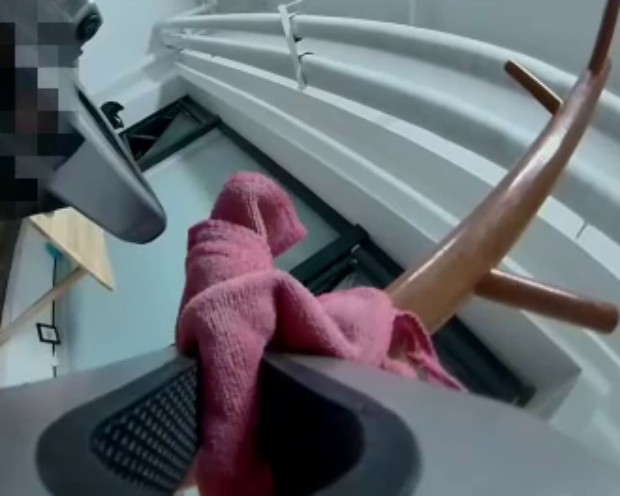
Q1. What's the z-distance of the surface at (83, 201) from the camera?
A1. 9.6 centimeters

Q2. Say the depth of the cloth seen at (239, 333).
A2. 9.3 centimeters

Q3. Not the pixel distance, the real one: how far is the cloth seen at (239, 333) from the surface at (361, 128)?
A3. 122.6 centimeters

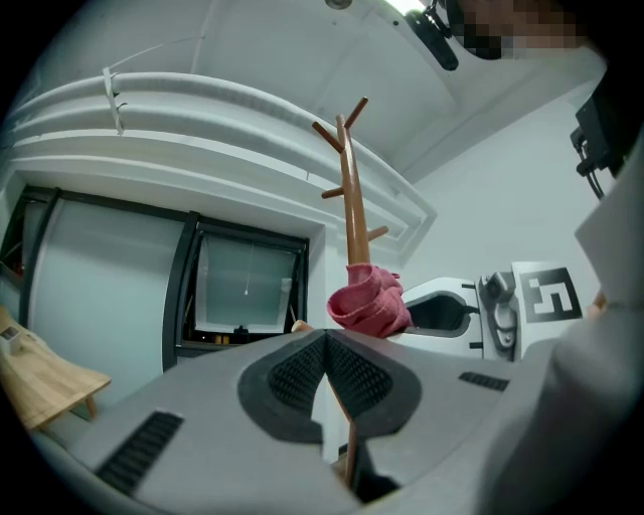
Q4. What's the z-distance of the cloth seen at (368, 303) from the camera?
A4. 11.4 centimeters

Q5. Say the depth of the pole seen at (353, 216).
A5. 21.4 centimeters

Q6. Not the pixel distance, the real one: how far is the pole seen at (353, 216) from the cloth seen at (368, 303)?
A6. 13.9 centimeters

